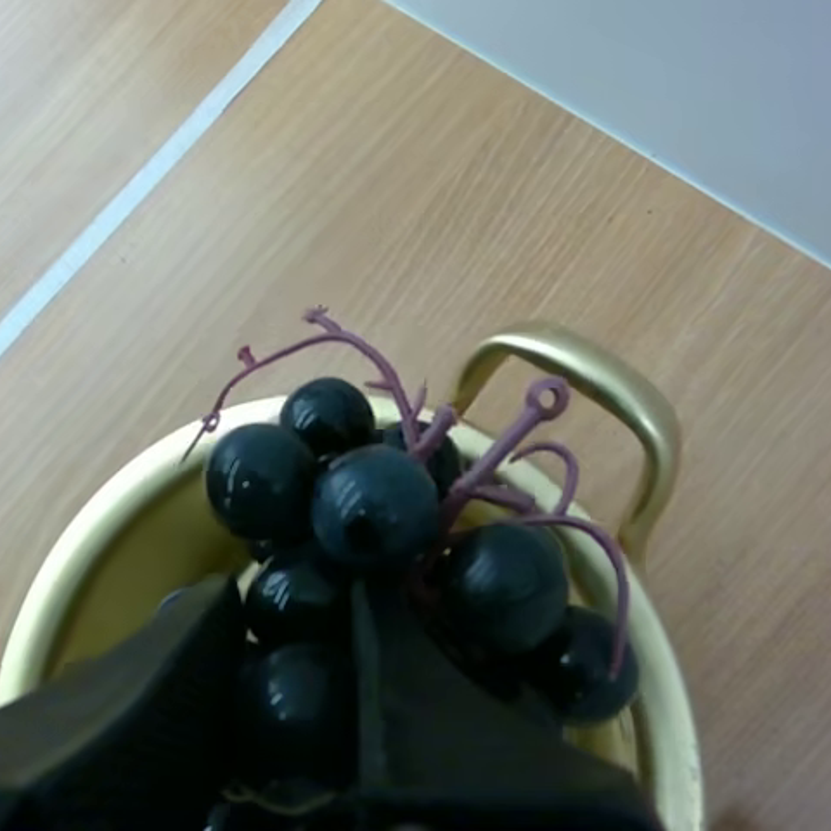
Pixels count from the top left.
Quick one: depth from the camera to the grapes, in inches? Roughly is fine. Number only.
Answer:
4
